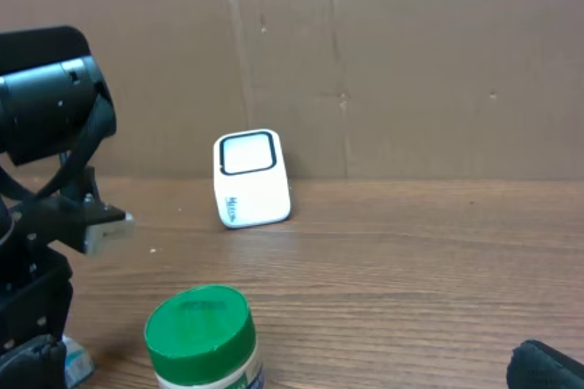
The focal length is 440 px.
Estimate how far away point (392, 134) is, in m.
0.606
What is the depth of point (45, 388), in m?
0.087
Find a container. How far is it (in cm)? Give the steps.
Pixel: (201, 331)
Opposite edges: (159, 380), (259, 353)
Apparent span = √((259 − 159)² + (380 − 353)²) = 104 px
Real span ≈ 6.0 cm
Distance = focal length × real span / apparent span = 440 × 6.0 / 104 = 25.4 cm
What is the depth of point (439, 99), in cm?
56.7
